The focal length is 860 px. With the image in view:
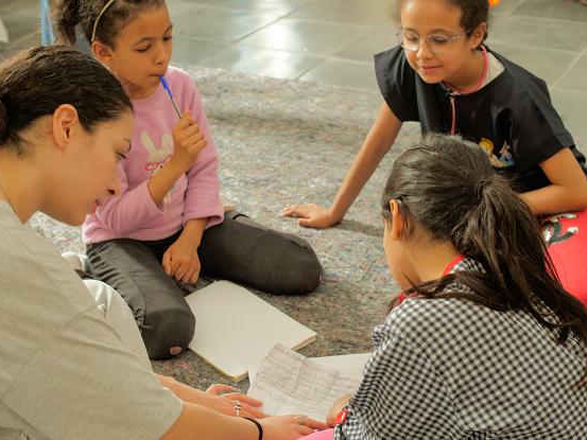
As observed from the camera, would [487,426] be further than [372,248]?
No

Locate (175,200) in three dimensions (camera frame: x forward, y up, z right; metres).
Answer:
(1.71, 0.04, -0.23)

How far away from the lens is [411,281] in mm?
1086

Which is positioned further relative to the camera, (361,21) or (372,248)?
(361,21)

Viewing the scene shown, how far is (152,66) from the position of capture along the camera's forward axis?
1.55 meters

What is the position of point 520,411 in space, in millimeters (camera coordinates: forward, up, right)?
(932, -207, 245)

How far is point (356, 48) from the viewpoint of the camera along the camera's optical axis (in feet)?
10.3

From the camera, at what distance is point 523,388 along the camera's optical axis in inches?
36.7

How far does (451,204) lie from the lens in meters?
1.01

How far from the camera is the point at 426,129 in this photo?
5.76 feet

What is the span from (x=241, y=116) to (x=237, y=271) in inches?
35.7

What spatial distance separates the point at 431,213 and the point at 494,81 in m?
0.69

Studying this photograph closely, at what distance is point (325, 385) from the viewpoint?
141 centimetres

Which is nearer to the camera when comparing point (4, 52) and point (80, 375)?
point (80, 375)

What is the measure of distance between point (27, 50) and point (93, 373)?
415 mm

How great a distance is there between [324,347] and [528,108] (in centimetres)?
58

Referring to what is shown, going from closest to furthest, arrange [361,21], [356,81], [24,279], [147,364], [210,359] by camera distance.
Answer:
[24,279], [147,364], [210,359], [356,81], [361,21]

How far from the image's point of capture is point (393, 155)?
229 cm

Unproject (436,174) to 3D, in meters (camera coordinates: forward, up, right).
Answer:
(1.03, 0.05, 0.17)

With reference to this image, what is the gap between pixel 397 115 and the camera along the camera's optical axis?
182cm

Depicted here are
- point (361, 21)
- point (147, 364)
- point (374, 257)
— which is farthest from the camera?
point (361, 21)

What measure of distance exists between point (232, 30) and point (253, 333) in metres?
2.04

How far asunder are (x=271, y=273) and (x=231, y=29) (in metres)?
1.90
